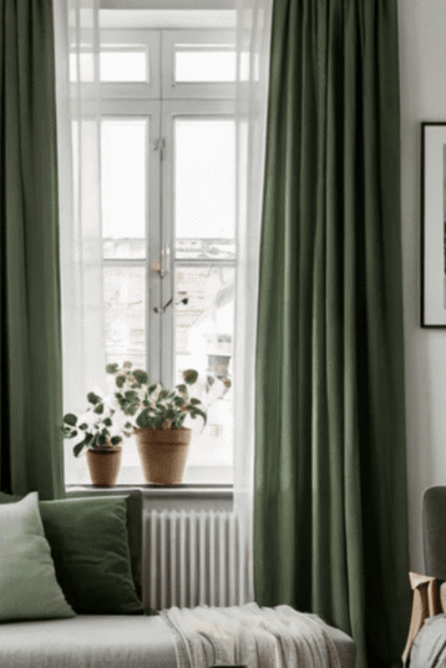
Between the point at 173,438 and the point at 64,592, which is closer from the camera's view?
the point at 64,592

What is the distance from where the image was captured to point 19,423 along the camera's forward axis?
13.0ft

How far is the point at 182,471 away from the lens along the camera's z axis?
4184mm

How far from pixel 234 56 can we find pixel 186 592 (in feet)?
6.89

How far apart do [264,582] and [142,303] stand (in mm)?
1180

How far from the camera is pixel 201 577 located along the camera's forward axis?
411cm

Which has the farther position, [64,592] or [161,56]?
[161,56]

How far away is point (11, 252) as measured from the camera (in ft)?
13.1

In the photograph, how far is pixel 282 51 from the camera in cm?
417

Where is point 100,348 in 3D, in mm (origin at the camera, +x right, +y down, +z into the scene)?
(-460, 54, 4124)

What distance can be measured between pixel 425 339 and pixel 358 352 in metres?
0.29

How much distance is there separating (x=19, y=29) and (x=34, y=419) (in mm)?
1445

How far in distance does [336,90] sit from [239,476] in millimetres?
1476

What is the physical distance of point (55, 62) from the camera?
4.15 metres

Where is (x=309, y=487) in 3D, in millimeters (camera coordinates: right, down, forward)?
(318, 567, 4087)

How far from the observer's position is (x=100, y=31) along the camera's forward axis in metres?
4.36

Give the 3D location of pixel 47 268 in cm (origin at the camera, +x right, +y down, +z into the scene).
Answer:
(-64, -24, 405)

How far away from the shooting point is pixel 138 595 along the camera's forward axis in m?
3.64

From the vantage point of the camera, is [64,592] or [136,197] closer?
[64,592]

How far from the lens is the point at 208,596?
4110 mm

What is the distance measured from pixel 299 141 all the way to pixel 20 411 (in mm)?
1429
